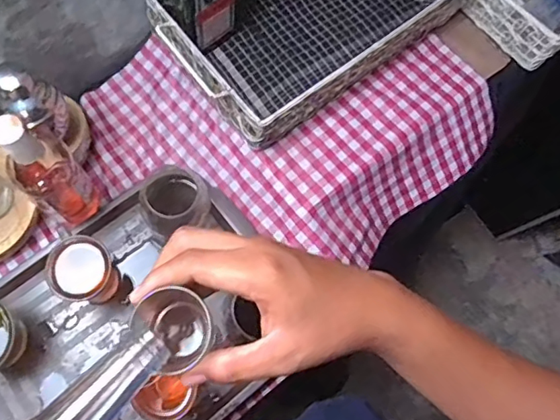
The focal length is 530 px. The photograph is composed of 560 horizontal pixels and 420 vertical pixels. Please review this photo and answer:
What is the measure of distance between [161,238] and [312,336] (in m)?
0.43

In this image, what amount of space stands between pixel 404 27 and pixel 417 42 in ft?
0.22

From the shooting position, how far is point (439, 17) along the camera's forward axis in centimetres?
76.7

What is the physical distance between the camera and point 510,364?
381 millimetres

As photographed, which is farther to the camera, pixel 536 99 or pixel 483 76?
pixel 536 99

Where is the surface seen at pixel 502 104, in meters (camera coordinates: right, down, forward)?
(0.481, -0.234, 1.199)

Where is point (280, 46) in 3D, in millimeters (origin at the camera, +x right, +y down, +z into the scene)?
(0, -244, 772)

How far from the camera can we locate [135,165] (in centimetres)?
74.3

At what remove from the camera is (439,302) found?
1.44m

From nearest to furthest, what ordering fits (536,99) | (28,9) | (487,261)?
(28,9)
(536,99)
(487,261)

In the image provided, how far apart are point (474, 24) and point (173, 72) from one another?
467 millimetres

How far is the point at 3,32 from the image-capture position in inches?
22.16

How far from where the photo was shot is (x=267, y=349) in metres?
0.32

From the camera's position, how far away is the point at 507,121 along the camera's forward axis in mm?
1224

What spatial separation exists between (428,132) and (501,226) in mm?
814

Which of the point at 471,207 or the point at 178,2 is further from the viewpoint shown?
the point at 471,207

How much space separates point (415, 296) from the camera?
1.196 feet

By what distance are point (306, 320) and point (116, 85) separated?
0.57 m

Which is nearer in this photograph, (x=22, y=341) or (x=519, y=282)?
(x=22, y=341)

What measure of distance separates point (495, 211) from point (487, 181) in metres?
0.10

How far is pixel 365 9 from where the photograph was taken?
0.81 metres

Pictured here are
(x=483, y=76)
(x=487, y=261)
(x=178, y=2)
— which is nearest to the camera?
(x=178, y=2)

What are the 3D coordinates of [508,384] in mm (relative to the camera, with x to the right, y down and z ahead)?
(145, 110, 374)
